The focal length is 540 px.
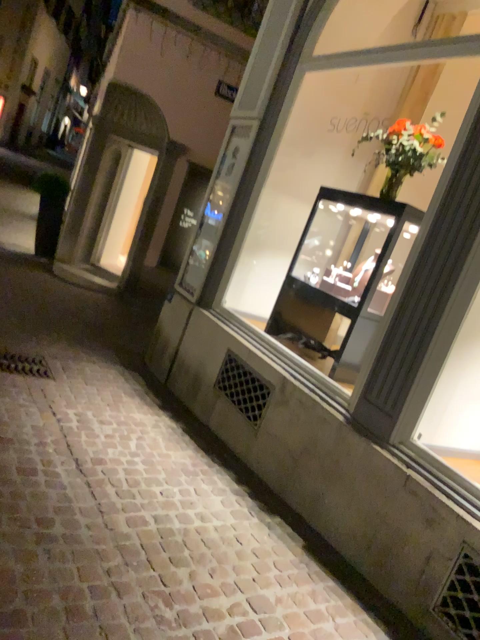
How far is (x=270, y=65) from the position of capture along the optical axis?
4359 millimetres

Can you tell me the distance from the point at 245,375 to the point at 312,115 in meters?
2.15

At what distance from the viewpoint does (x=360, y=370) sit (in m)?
3.17

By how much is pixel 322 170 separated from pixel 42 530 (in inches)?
135

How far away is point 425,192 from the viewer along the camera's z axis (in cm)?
474

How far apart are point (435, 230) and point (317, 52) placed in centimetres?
219

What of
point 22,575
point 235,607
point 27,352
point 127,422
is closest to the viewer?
point 22,575

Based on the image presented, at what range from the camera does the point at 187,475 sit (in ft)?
10.0

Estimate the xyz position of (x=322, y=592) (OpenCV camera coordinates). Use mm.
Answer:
(353, 1184, 2271)

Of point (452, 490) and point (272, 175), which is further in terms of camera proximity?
point (272, 175)

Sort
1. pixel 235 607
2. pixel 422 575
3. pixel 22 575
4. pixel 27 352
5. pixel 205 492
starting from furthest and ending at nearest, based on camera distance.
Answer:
pixel 27 352, pixel 205 492, pixel 422 575, pixel 235 607, pixel 22 575

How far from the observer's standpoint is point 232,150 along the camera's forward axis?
4531 millimetres

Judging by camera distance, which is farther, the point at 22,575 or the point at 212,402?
the point at 212,402

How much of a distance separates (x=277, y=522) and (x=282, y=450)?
1.65 feet

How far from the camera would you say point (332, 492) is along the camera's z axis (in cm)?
280

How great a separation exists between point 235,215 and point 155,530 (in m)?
2.66

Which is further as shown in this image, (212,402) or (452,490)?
(212,402)

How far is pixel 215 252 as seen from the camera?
450 centimetres

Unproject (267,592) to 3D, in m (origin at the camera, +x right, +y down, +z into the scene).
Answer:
(0.11, 1.14, 2.18)

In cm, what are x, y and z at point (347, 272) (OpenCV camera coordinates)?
(90, -34, 446)

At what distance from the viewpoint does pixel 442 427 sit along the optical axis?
271cm

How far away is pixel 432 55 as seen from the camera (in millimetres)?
2920

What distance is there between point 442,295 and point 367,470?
3.06ft
